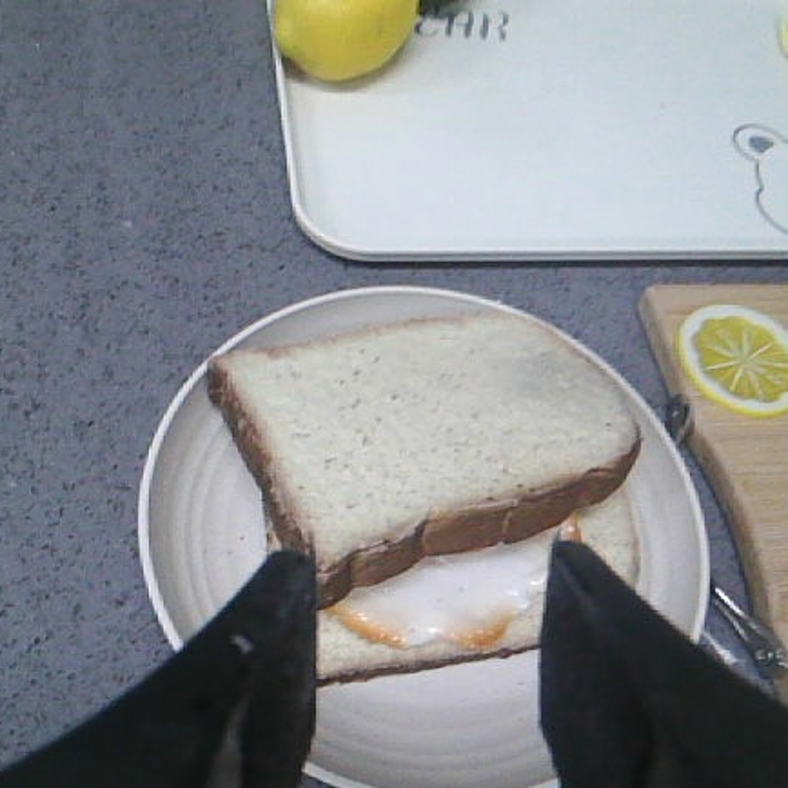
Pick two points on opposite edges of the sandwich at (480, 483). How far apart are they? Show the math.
True size ≈ 12.8 cm
Endpoints: (268, 519), (635, 458)
Apparent size = √((635 − 268)² + (519 − 458)²) = 372 px
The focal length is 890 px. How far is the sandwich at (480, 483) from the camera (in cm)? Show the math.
Distance = focal length × true size ÷ apparent size = 890 × 12.8 ÷ 372 = 30.6 cm
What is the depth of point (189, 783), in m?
0.067
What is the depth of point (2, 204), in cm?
38.9
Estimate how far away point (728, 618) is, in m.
0.333
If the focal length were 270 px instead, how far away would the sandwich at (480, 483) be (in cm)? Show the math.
Distance = focal length × true size ÷ apparent size = 270 × 12.8 ÷ 372 = 9.3 cm
